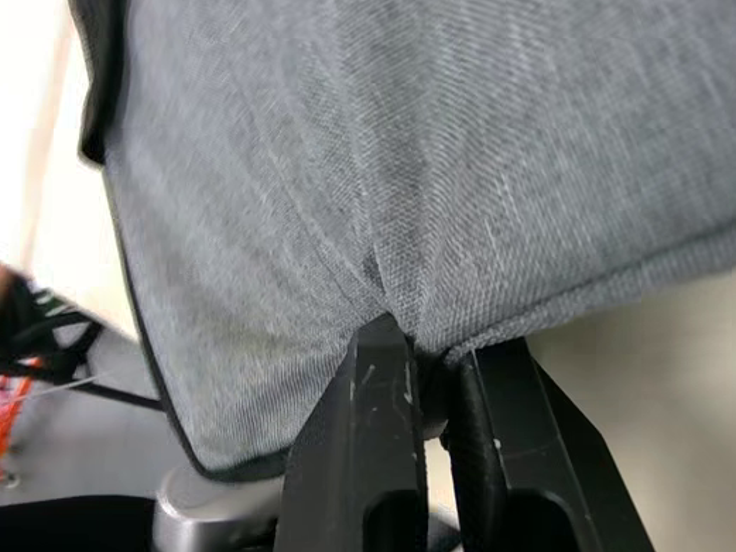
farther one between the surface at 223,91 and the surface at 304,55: surface at 223,91
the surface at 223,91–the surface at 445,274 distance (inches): 3
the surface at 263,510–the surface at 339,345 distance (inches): 12
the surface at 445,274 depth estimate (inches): 3
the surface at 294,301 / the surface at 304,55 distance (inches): 2
